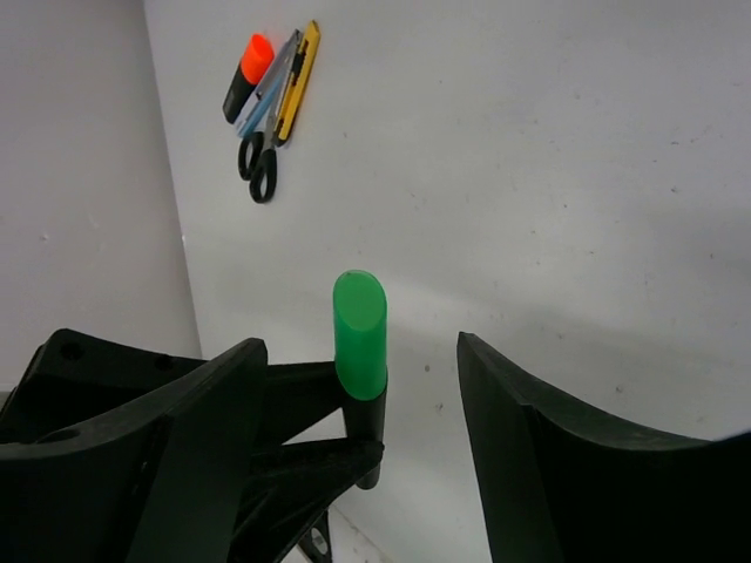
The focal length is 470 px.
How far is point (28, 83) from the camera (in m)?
0.600
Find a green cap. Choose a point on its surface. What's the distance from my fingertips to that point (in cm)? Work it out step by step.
Where the fingertips would meet: at (361, 344), depth ≈ 14.9 cm
Green cap: at (358, 292), depth ≈ 13.6 cm
Forward = object depth - fingertip depth = 13.6 - 14.9 = -1.3 cm
Right of the fingertips ≈ 0.0 cm
Down from the fingertips ≈ -1.7 cm
Distance = √(forward² + right² + down²) = √((-1.3)² + 0.0² + (-1.7)²) = 2.1 cm
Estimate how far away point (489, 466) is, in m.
0.109
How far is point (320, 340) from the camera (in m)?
0.426
